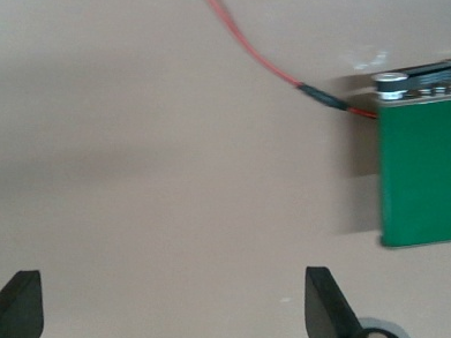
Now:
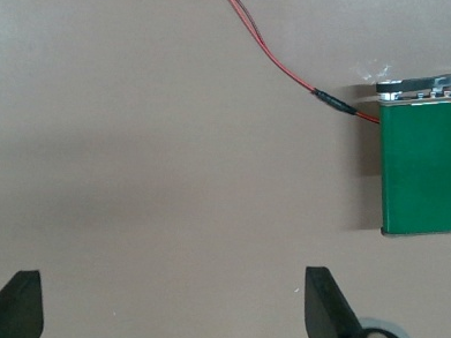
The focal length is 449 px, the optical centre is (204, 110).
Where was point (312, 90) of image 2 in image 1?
[297, 85]
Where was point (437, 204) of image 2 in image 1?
[443, 213]
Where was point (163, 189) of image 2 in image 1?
[130, 206]
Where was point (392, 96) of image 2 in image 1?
[395, 95]
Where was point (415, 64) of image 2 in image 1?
[416, 47]
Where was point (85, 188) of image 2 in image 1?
[39, 210]
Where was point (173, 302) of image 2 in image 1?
[151, 323]
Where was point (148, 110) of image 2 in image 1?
[105, 117]
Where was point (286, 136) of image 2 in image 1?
[269, 138]
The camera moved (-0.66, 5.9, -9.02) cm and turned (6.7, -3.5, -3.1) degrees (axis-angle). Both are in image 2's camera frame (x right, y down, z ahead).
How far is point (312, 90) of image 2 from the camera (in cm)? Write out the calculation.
Same point in image 1: (297, 85)
Lens distortion: small
With the camera's turn undone = (297, 85) rotated by (-6.7, 3.5, 3.1) degrees = (326, 143)
Shift in y = 143 - 90 = 53 px
Pixels from centre = 143 - 110 = 33 px
Depth = (focal length * move down - pixels from centre * move ahead) / shift = (449 * 5.9 - 33 * (-9.02)) / 53 = (2649.1 - (-297.66)) / 53 = 2946.76 / 53 = 55.6 cm
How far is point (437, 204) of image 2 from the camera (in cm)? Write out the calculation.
Same point in image 1: (443, 213)
Lens distortion: small
With the camera's turn undone = (443, 213) rotated by (-6.7, 3.5, 3.1) degrees = (481, 290)
Shift in y = 290 - 204 = 86 px
Pixels from centre = 290 - 110 = 180 px
Depth = (focal length * move down - pixels from centre * move ahead) / shift = (449 * 5.9 - 180 * (-9.02)) / 86 = (2649.1 - (-1623.6)) / 86 = 4272.7 / 86 = 49.7 cm
